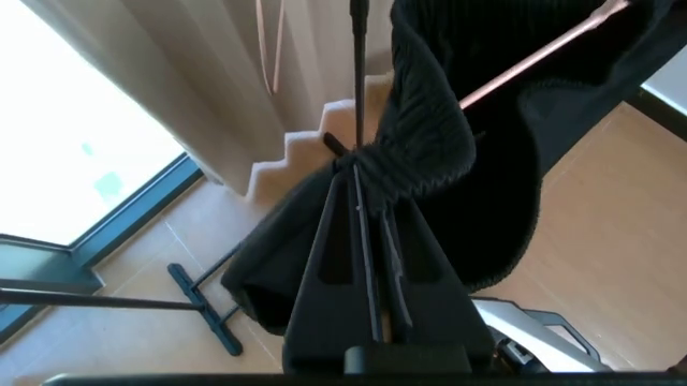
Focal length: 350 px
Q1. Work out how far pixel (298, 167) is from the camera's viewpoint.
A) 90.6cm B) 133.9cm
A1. B

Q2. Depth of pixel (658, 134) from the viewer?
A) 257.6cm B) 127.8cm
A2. B

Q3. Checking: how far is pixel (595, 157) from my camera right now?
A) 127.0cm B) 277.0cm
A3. A

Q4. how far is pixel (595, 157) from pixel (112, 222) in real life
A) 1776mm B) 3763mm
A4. A

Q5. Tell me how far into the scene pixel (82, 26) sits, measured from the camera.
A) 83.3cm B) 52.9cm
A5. B

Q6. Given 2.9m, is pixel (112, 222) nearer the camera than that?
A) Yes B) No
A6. A

